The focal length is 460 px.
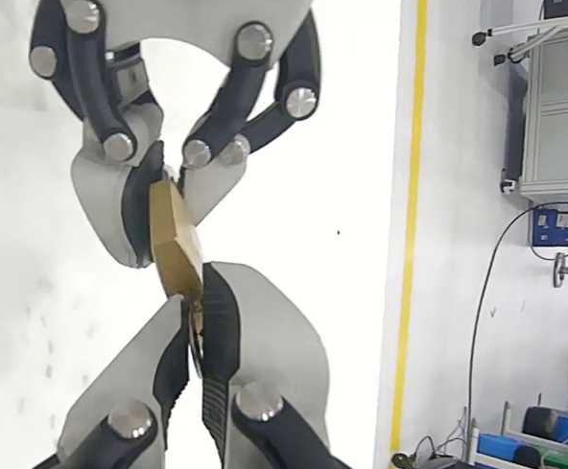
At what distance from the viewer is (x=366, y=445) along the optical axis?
0.506m

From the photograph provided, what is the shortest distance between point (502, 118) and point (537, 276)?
1.478 metres

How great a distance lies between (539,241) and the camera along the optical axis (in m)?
3.743

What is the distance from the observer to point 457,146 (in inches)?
103.31

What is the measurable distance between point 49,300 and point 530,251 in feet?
13.063

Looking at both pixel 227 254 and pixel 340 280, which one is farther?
pixel 340 280

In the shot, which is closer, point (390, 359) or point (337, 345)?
point (337, 345)

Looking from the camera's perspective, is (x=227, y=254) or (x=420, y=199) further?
(x=420, y=199)

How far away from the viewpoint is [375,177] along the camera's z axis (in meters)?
0.504

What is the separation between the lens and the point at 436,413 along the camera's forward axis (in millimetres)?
2577

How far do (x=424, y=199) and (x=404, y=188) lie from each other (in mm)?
214

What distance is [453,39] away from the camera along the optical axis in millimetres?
2550

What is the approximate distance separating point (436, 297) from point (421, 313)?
166mm

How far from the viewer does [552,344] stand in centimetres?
445.4

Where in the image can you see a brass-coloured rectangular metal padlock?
(173, 245)

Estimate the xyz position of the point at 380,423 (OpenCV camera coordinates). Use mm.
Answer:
(455, 850, 2115)

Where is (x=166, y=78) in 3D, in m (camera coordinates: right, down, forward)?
(-0.075, -0.105, 0.305)

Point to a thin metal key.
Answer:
(198, 333)

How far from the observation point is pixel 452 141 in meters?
2.572
